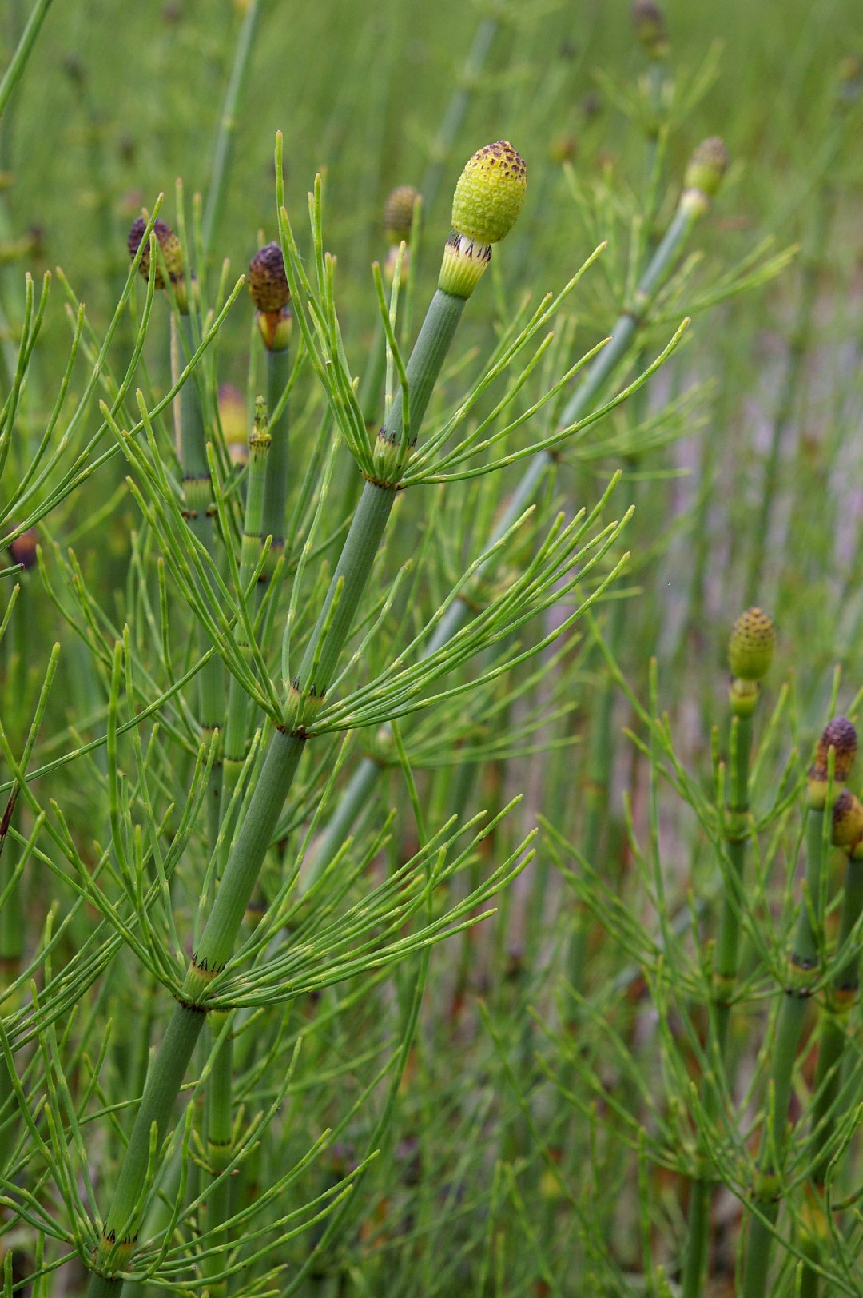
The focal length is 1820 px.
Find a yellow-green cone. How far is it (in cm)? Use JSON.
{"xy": [482, 214], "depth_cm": 24.8}
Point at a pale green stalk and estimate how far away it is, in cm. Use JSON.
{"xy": [268, 804], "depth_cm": 26.3}
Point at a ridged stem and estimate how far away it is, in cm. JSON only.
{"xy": [532, 483], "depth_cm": 36.6}
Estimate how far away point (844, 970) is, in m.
0.328
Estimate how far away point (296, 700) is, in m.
0.261
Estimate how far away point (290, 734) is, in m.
0.263
